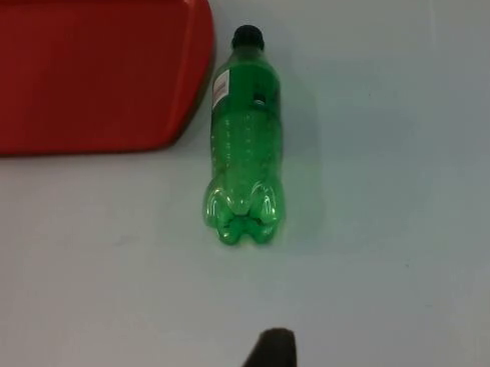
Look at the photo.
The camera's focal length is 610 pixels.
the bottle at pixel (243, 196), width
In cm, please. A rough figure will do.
I'd estimate 6 cm.
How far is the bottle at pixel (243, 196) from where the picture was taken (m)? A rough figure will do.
That's 0.45 m.
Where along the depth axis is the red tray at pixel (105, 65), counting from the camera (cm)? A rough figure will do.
Depth: 62 cm.
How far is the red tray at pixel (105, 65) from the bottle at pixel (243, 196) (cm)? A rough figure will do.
Around 27 cm.
